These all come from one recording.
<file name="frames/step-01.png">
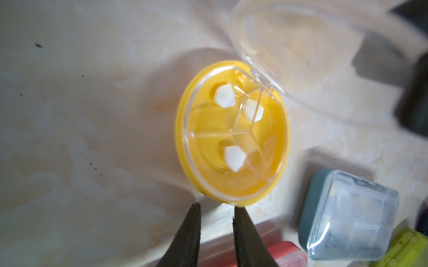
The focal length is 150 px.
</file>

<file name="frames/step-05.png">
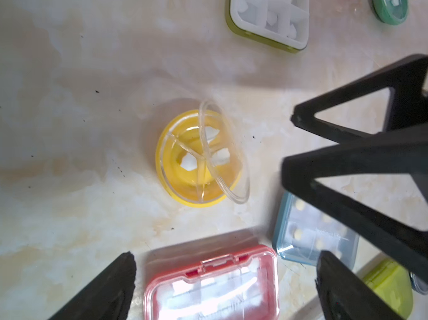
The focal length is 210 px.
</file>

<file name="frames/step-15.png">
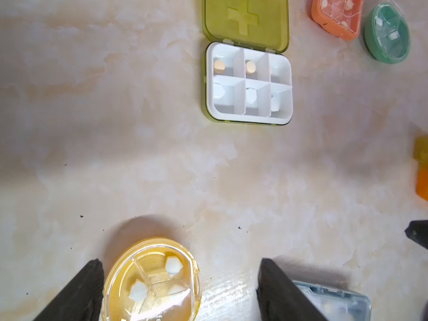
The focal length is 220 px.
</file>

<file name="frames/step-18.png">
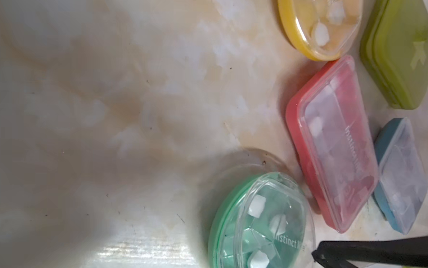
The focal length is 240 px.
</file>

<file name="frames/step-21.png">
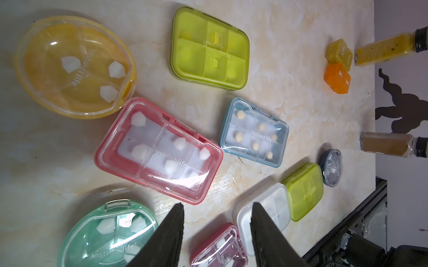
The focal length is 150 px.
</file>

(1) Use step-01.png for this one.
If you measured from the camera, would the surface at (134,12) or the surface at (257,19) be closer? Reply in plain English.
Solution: The surface at (134,12) is closer to the camera.
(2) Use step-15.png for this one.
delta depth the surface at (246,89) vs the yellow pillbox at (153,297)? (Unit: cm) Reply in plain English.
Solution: 6.0cm behind.
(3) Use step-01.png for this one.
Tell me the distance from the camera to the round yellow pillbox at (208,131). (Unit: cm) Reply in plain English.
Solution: Depth: 9.2cm.
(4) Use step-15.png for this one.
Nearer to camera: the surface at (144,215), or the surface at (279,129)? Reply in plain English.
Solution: the surface at (144,215)
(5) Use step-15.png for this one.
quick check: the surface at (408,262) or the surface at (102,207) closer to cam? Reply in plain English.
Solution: It looks like the surface at (102,207) is nearer.
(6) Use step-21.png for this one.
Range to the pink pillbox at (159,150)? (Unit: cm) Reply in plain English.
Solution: The pink pillbox at (159,150) sits about 14.9cm away.
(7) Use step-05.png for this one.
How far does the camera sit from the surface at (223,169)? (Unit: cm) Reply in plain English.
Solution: About 19.4cm from the camera.
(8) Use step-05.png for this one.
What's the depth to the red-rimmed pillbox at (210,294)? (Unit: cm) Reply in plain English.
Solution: Roughly 18.0cm from the viewpoint.
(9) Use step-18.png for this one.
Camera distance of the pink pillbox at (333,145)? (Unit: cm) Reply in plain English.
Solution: 16.3cm.
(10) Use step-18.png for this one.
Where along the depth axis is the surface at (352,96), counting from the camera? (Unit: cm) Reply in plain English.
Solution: 17.4cm, roughly.
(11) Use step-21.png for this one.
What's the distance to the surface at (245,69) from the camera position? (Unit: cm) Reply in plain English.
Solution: Estimated at 19.4cm.
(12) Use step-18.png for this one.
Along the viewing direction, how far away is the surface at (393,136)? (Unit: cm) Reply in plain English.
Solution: That's 22.2cm.
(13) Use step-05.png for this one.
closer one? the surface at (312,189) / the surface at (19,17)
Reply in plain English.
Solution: It looks like the surface at (312,189) is nearer.
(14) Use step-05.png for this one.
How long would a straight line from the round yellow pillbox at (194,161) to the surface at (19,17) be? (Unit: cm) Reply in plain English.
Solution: Best guess: 14.8cm.
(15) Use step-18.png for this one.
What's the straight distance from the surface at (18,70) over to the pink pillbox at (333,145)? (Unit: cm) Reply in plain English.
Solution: It's about 17.1cm.
